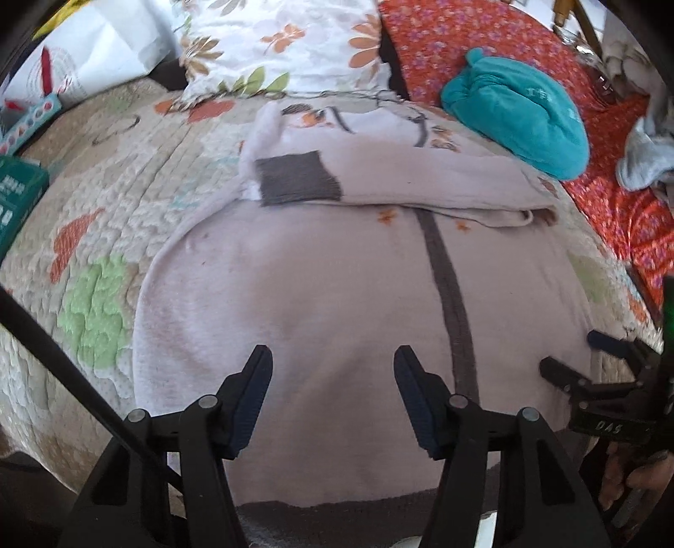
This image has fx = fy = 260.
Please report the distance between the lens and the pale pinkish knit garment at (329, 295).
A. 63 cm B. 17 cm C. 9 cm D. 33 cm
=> B. 17 cm
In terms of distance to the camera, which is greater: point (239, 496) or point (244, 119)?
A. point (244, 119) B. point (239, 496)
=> A. point (244, 119)
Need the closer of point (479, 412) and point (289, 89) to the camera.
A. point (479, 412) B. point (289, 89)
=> A. point (479, 412)
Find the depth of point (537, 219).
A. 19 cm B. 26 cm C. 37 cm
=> B. 26 cm
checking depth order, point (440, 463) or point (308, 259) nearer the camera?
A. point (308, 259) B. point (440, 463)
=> B. point (440, 463)
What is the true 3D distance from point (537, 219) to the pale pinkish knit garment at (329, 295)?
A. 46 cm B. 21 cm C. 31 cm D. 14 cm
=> C. 31 cm
